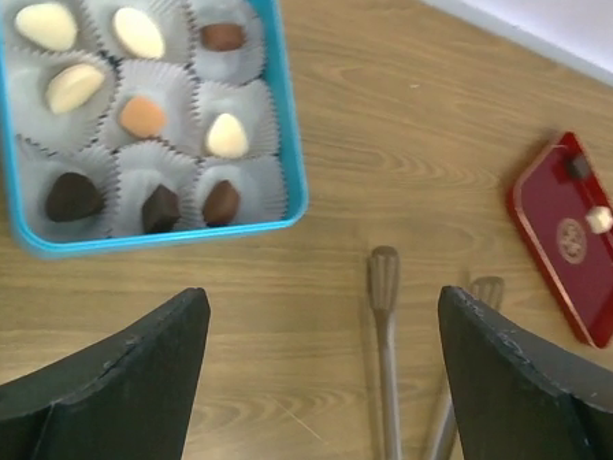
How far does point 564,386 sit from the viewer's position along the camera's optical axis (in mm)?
80

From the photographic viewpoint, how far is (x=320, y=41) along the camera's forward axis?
1.593ft

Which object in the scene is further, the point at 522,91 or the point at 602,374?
the point at 522,91

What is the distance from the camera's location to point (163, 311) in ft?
0.415

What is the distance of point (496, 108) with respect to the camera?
0.603 meters

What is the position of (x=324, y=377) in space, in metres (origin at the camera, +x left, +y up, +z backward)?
(-0.015, -0.121, -0.443)

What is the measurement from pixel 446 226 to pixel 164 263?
0.287 meters

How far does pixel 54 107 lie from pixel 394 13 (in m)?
0.349

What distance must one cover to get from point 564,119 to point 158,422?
0.692 meters

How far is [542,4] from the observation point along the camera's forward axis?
1.982 feet

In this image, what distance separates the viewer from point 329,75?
19.10 inches

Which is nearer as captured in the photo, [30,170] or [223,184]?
[30,170]

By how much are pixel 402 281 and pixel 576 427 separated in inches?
17.11

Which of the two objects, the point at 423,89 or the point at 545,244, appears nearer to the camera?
the point at 423,89

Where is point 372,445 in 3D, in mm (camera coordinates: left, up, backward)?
(-57, -185, -459)

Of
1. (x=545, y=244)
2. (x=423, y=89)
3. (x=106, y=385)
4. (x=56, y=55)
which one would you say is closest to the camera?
(x=106, y=385)

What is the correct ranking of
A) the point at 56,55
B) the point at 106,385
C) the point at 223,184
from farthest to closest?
the point at 223,184
the point at 56,55
the point at 106,385

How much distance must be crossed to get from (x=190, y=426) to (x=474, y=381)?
0.308 meters

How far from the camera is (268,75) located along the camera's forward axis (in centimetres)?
41.4

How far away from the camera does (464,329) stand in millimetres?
126

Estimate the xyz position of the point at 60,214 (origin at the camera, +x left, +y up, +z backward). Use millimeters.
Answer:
(152, 10, -337)

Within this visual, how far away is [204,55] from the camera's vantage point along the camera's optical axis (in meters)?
0.395

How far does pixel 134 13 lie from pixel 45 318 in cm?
21.1
